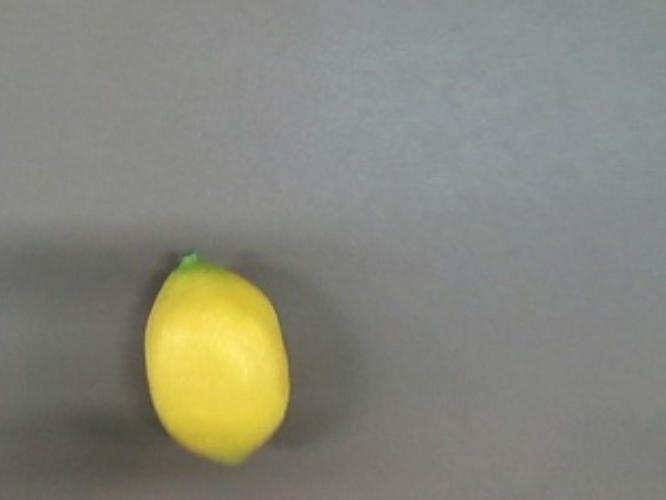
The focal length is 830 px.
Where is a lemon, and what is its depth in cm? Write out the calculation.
Position in the image: (218, 370)
Opposite edges: (178, 442), (255, 287)
Size in pixels = √((255 - 178)² + (442 - 287)²) = 173 px
True size ≈ 7.3 cm
Distance from the camera = focal length · true size / size in pixels = 830 · 7.3 / 173 = 35.0 cm
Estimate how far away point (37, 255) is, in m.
0.391
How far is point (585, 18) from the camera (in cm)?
35.3
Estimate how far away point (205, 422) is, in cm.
34.0
